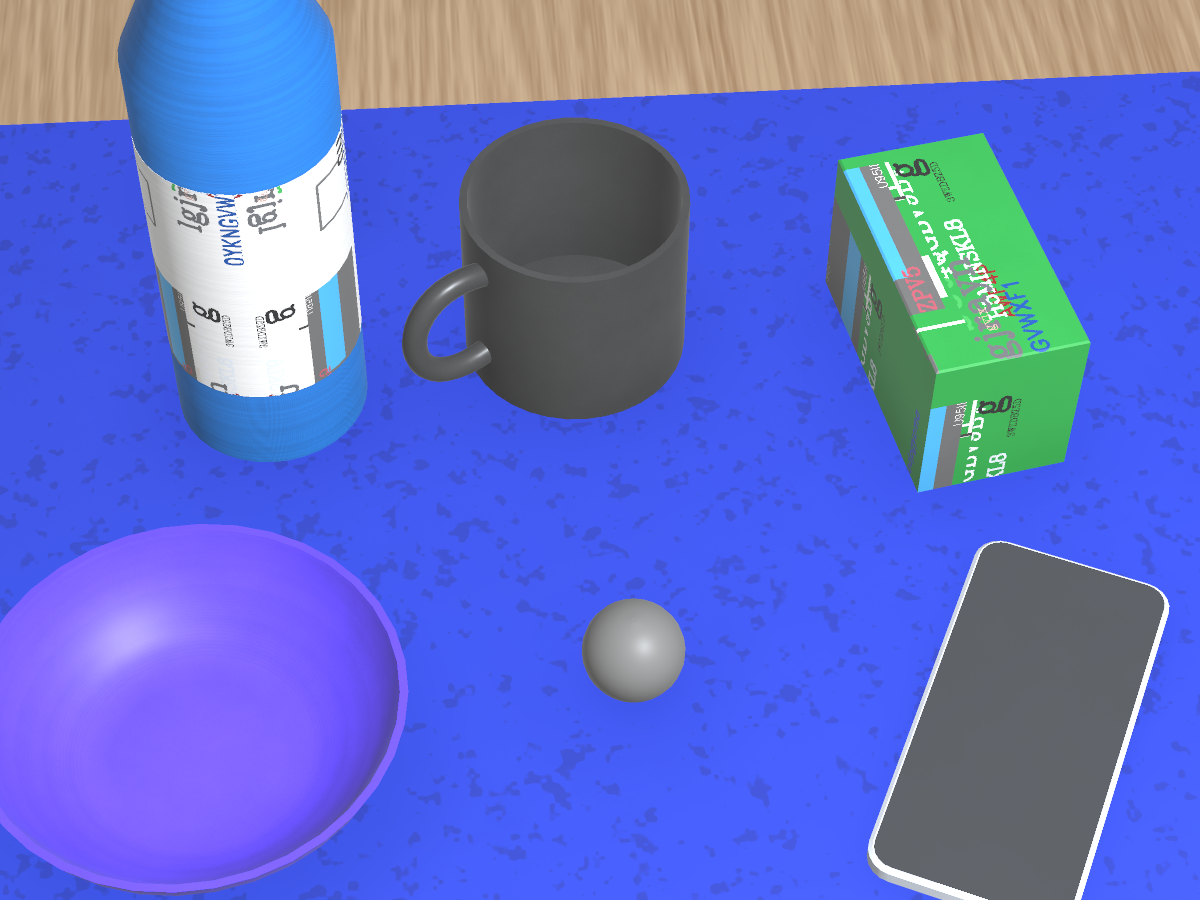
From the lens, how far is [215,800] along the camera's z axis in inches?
37.24

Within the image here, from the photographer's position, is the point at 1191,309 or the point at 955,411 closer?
the point at 955,411

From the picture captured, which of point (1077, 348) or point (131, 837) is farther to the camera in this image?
point (1077, 348)

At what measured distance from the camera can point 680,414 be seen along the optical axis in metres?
1.07

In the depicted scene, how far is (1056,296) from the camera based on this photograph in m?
1.01

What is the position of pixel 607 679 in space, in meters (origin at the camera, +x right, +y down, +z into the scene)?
(0.003, 0.083, 0.957)

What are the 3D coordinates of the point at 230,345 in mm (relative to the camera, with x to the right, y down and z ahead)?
(-139, -39, 997)

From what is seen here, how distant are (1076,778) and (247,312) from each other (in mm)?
347

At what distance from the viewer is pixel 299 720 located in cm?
96.7

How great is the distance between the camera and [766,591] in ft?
3.32

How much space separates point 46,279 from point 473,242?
0.679 ft

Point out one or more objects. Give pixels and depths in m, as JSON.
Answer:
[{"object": "phone", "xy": [1020, 731], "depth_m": 0.961}, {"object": "ball", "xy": [633, 650], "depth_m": 0.951}]

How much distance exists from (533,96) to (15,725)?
124.8cm

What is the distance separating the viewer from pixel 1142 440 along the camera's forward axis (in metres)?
1.06

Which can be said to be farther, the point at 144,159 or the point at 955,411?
the point at 955,411

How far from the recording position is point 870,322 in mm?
1058

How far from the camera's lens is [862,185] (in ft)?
3.43

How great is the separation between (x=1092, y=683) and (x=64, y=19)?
4.678 feet
